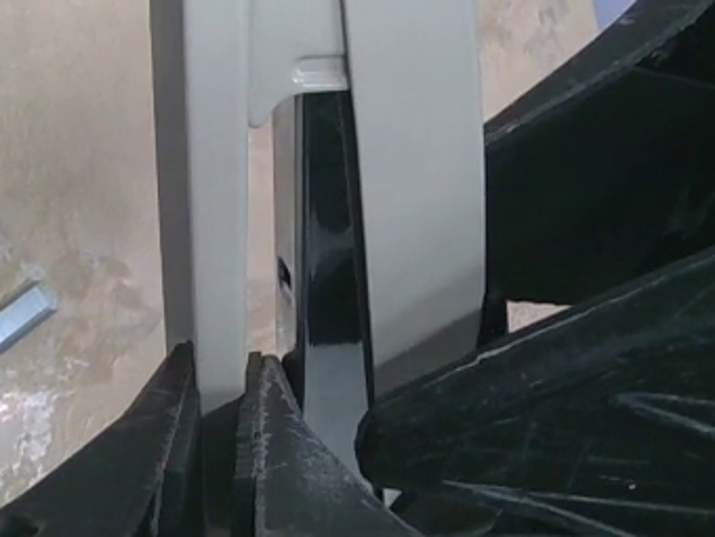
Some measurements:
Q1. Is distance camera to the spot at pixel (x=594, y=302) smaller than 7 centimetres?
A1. No

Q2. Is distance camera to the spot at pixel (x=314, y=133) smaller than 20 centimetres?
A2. Yes

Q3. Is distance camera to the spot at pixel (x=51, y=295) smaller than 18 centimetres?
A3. No

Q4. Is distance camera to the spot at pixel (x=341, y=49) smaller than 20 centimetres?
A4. Yes

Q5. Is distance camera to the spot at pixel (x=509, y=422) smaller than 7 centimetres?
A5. No

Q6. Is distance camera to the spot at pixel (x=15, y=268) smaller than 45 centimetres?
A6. Yes

